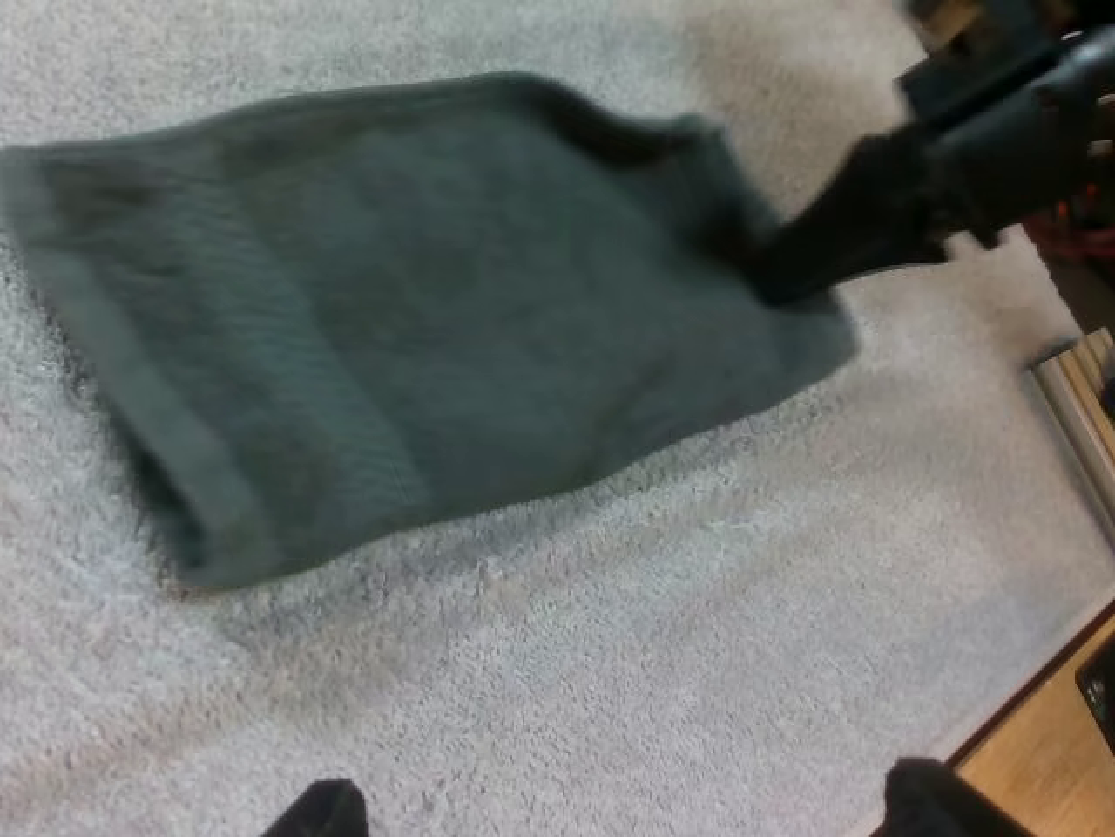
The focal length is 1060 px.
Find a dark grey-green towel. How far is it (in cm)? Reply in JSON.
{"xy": [373, 313], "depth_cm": 33.6}
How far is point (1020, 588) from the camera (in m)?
0.490
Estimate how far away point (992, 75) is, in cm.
32.1
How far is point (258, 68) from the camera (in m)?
0.349
